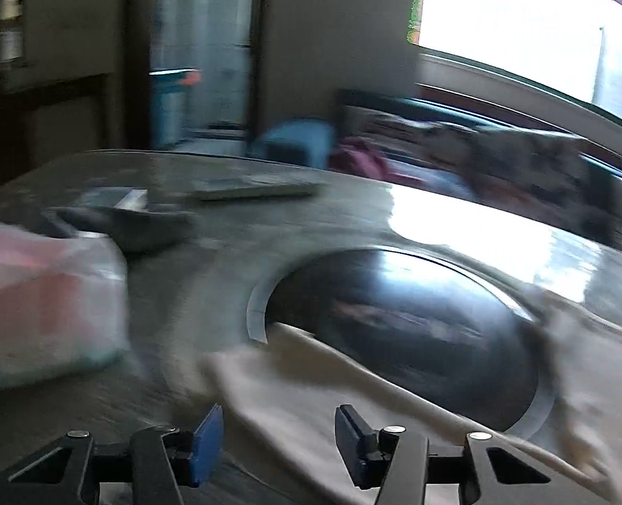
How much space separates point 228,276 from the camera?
31.6 cm

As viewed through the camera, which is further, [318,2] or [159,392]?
[318,2]

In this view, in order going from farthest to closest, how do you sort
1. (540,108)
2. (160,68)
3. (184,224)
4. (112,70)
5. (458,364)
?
(160,68)
(540,108)
(112,70)
(184,224)
(458,364)

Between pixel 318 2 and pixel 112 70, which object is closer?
pixel 318 2

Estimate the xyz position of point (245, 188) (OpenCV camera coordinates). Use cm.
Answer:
(-7.6, -7.7, 46.5)

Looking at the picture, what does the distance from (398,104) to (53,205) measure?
170.5 cm

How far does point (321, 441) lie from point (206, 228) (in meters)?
0.260

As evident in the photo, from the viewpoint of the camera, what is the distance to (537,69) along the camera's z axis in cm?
226.8

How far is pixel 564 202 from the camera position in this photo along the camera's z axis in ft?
5.503

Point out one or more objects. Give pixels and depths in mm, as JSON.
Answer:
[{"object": "plastic bag", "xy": [12, 305], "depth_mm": 176}, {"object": "black round inset", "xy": [410, 326], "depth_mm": 289}]

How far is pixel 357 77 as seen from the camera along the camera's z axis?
1867mm

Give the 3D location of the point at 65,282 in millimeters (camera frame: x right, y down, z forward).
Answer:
(-141, 13, 197)

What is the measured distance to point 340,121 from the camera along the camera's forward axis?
71.14 inches

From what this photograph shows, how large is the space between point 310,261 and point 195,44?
420.5 cm

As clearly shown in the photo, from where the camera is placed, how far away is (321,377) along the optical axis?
0.739 feet

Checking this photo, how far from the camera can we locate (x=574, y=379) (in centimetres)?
23.8

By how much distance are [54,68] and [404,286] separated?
257.6cm

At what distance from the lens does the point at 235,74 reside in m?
3.893
